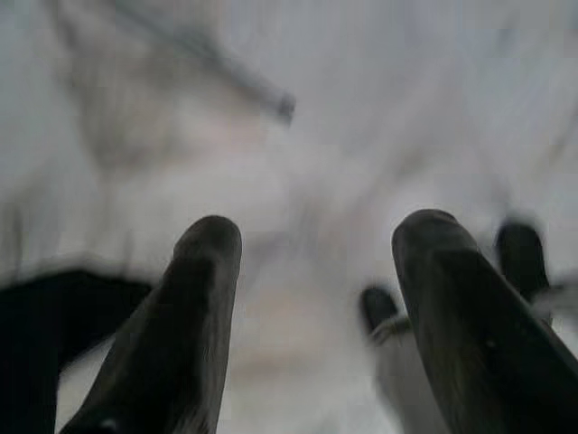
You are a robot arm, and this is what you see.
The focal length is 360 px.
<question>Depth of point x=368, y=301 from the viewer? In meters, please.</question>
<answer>0.617</answer>
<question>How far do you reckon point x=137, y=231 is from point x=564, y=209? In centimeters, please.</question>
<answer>74.8</answer>
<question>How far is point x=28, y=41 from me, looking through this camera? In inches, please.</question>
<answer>32.7</answer>
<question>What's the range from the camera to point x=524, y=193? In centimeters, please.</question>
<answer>59.3</answer>
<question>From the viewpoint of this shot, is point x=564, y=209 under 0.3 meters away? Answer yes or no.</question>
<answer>No.</answer>
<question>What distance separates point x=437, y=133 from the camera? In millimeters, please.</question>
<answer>603</answer>
